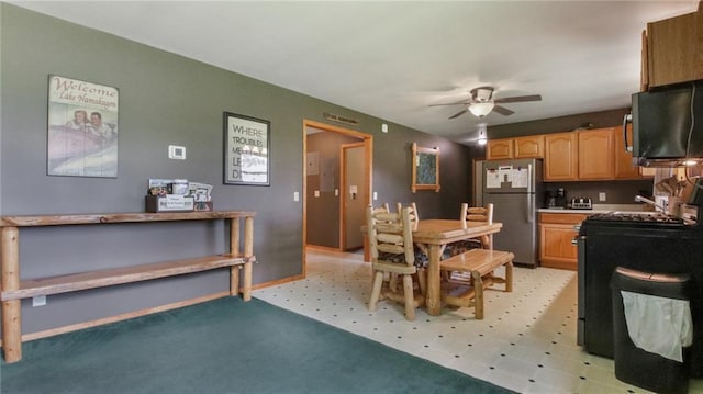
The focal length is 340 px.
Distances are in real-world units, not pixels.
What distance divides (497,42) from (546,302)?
247 centimetres

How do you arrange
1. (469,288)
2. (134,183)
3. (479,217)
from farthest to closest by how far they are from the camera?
(479,217), (469,288), (134,183)

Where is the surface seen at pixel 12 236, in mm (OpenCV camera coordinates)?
(-2104, 246, 2109)

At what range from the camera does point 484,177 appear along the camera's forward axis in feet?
17.9

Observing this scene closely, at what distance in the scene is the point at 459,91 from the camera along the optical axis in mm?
4082

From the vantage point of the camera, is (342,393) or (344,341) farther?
(344,341)

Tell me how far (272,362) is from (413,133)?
496 centimetres

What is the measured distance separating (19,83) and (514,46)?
3775mm

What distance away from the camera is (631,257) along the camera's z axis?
2.08 metres

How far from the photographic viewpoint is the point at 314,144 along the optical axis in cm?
688

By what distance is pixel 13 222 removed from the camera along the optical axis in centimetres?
205

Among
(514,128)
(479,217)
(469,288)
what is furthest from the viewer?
(514,128)

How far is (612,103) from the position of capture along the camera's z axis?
4625 millimetres

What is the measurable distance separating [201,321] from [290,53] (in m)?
2.44

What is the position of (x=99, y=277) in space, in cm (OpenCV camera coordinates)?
(-181, 58, 244)

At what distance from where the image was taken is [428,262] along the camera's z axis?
117 inches

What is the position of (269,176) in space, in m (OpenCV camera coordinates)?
(-0.94, -0.24, 3.91)

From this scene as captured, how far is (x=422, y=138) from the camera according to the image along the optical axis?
6.48 m

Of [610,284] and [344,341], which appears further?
[344,341]

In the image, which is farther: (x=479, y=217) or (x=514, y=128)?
(x=514, y=128)

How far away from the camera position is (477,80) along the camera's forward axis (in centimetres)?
370

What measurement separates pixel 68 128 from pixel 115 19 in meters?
0.90

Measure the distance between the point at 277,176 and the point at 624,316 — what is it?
3317 millimetres
